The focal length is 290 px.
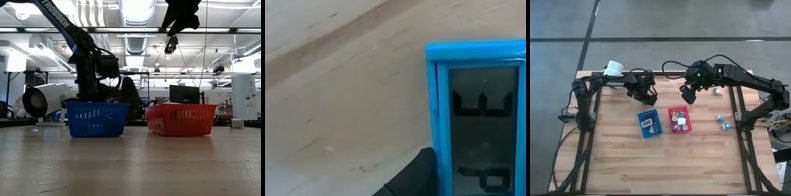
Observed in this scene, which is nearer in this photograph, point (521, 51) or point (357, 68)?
point (521, 51)

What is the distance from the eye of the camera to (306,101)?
10.7 centimetres

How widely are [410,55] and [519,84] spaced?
3.8 centimetres

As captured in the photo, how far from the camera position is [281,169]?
113 mm

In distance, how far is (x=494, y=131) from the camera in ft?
0.299

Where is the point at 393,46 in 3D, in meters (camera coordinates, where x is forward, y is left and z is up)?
(0.101, 0.000, 0.017)

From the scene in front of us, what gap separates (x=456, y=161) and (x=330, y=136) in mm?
45

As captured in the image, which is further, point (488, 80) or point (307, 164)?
point (307, 164)

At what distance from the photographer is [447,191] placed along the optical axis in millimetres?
96

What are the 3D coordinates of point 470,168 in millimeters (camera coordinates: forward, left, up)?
(95, -25, -24)

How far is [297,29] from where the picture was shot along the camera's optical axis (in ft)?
0.333

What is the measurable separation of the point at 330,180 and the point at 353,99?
32mm

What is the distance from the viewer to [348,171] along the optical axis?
0.369 ft

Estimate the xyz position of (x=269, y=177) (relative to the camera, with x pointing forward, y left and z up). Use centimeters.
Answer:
(11.4, 4.4, -2.8)

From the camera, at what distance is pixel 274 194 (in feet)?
0.378

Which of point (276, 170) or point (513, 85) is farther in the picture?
point (276, 170)

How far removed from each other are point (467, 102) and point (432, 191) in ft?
0.095

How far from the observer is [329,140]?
0.360 ft

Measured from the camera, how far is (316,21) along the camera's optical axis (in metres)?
0.100

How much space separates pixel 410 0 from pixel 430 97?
1.29 inches
